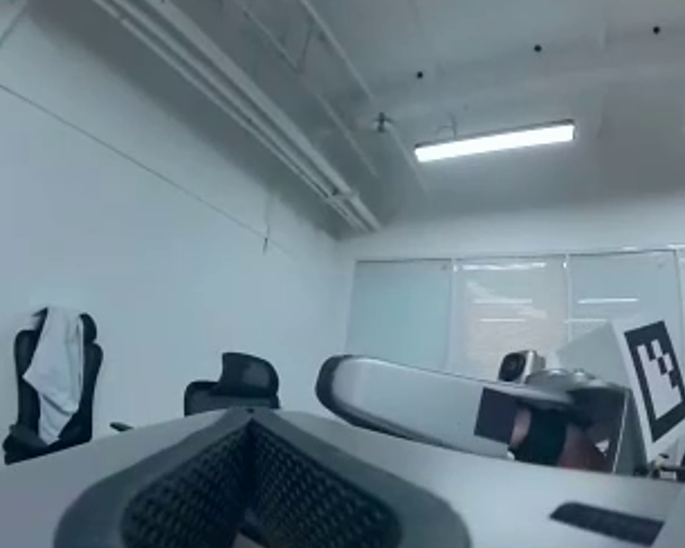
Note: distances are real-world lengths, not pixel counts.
dist the spot at pixel (x=481, y=353) to the spot at pixel (x=317, y=331) - 1.66 metres
the spot at pixel (x=55, y=369) to the spot at pixel (x=551, y=279) dist - 3.90 metres
closest between the spot at pixel (x=344, y=86) and the spot at pixel (x=317, y=331) - The spot at pixel (x=344, y=86)
the spot at pixel (x=55, y=369) observed depth - 1.20 metres
